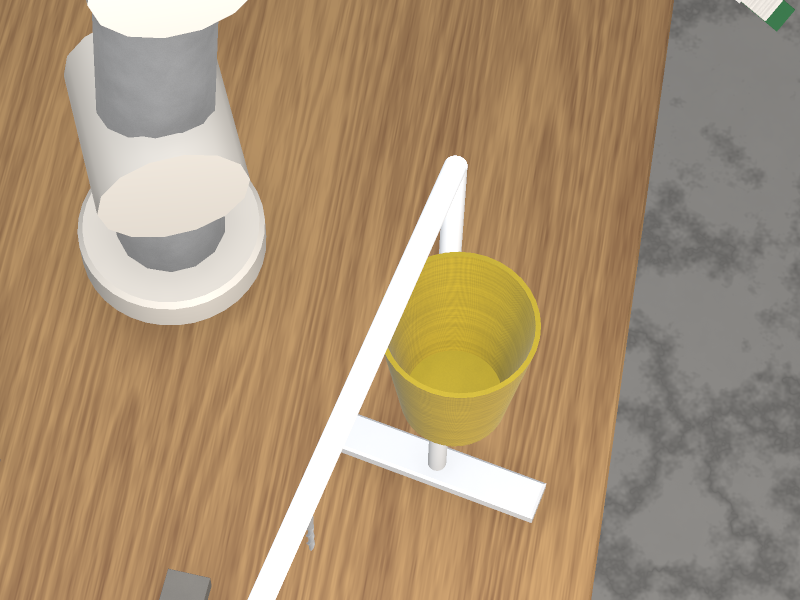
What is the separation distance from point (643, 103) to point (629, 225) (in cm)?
11.2

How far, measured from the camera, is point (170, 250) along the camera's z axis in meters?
1.763

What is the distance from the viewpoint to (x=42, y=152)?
1.879 metres

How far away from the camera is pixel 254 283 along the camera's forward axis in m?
1.829

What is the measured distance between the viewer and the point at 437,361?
4.718ft

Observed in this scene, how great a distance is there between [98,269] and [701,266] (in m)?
1.227

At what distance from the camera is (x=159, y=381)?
1791mm

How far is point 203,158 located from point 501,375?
0.311 m

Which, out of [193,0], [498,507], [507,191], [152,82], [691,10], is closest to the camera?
[193,0]

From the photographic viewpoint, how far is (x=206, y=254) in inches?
70.64

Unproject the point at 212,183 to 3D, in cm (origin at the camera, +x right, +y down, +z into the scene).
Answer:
(-13.0, -8.1, 165.7)

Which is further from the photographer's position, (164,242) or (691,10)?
(691,10)

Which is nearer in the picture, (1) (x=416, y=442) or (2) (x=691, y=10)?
(1) (x=416, y=442)

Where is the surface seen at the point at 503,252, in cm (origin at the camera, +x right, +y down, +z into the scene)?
(8.0, -3.7, 184.3)

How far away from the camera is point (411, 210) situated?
1.859 m

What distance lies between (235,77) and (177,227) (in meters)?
0.249

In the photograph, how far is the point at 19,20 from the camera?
76.16 inches
